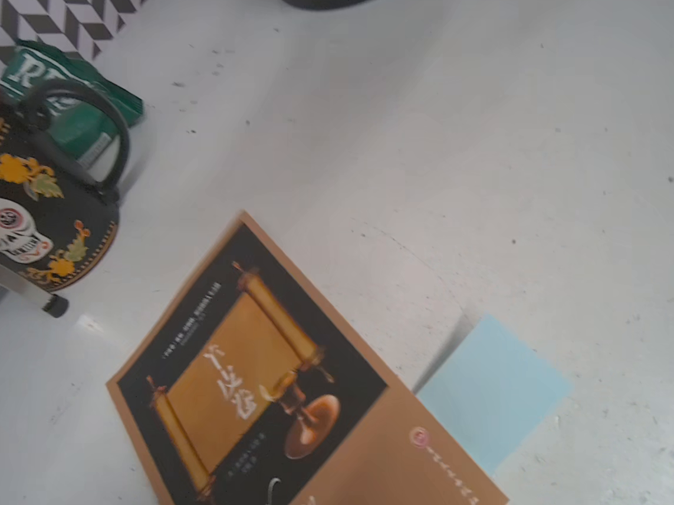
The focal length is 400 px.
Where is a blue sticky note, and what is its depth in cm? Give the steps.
Position in the image: (494, 390)
Edges: (451, 435), (531, 348)
Size in pixels = sqrt((531 - 451)^2 + (435 - 348)^2) = 118 px
Actual size: about 6.1 cm
Depth = focal length * actual size / size in pixels = 400 * 6.1 / 118 = 20.7 cm
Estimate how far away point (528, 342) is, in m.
0.218
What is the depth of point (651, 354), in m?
0.201
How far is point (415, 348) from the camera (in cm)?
23.3
